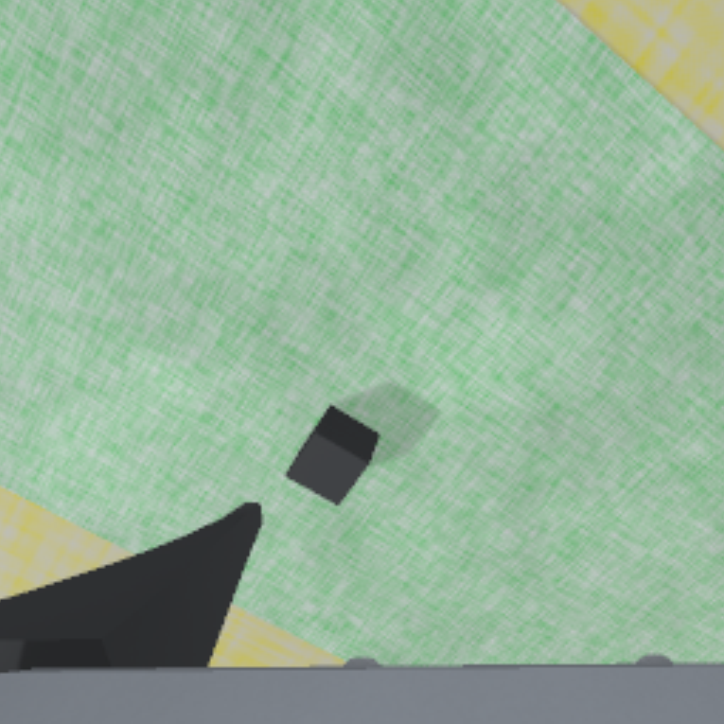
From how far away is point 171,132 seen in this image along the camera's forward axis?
227 mm

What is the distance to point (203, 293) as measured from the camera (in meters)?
0.25

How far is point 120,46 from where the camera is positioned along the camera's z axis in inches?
8.66

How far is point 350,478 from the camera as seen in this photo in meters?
0.24

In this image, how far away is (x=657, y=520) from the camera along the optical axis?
243 mm

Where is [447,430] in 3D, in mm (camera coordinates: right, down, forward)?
(40, 30, 248)

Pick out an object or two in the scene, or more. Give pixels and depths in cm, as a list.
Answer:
- block (333, 455): 23.5 cm

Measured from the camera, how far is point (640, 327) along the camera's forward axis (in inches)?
8.40

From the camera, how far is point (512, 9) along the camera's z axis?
0.19 meters

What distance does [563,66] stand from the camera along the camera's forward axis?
0.19 meters

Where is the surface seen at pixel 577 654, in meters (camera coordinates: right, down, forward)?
(0.113, 0.151, 0.280)
